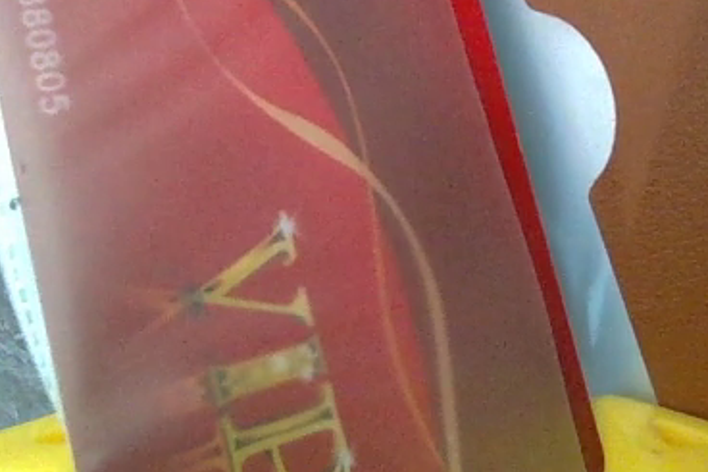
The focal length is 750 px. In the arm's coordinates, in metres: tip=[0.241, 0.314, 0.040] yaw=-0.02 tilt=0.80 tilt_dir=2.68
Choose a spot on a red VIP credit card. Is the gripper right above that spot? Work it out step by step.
Red VIP credit card: pixel (320, 378)
Where the gripper would land: (376, 433)
Error right in the image ≈ 0.008 m, ignoring height (the point only appears left of the landing spot because of the viewpoint)
Error up in the image ≈ 0.015 m
Image right, in the arm's axes = (cos(yaw), sin(yaw)) = (cos(-0.02), sin(-0.02)) = (1.000, -0.020)
Image up, in the arm's axes = (-sin(yaw), cos(yaw)) = (0.020, 1.000)
Move = error right * image right + error up * image up = 0.008 * (1.000, -0.020) + 0.015 * (0.020, 1.000) = (0.008, 0.015) m
Goal = tip + move = (0.241, 0.314) + (0.008, 0.015) = (0.249, 0.329) m
Distance to move = sqrt(0.008^2 + 0.015^2) = 0.017 m
Lined up (within 0.02 m)? 0.017 < 0.02, so yes
